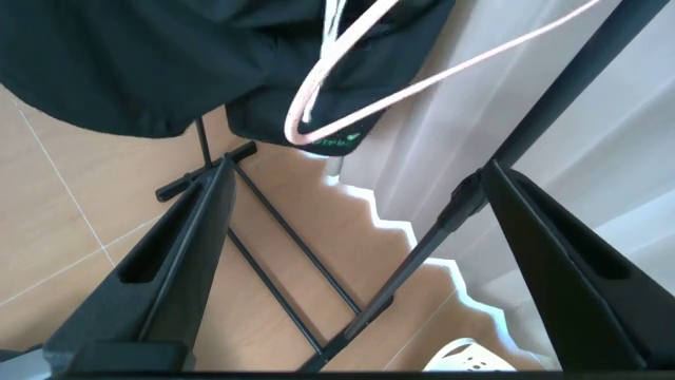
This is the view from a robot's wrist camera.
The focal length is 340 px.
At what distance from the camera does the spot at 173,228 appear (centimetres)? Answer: Around 11.1 cm
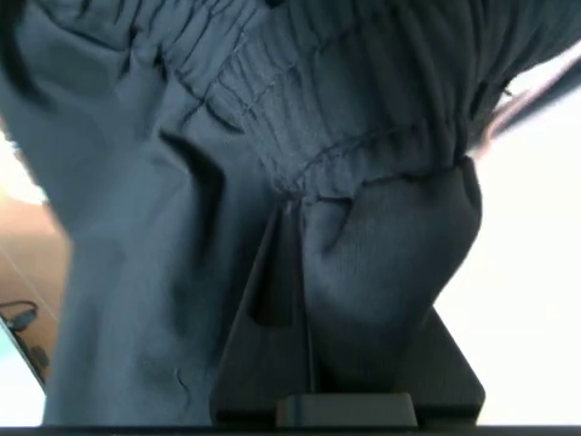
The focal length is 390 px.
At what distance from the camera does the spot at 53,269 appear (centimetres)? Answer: Around 102.2 cm
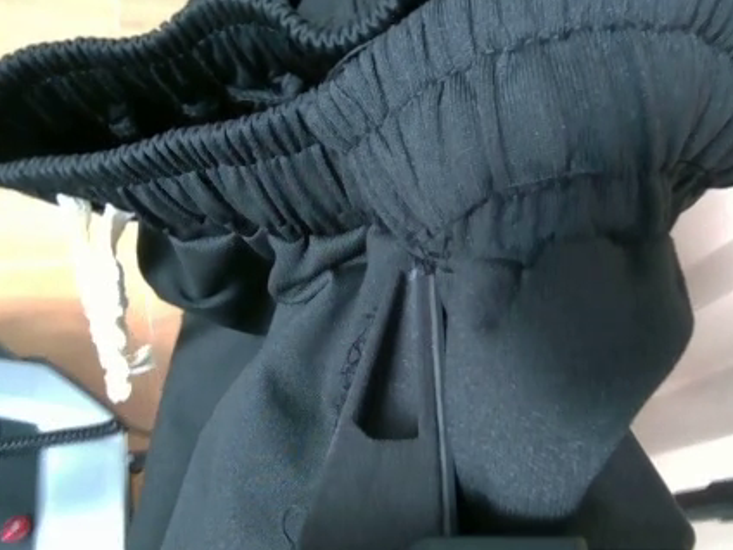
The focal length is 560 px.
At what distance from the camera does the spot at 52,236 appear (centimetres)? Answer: Around 112.2 cm
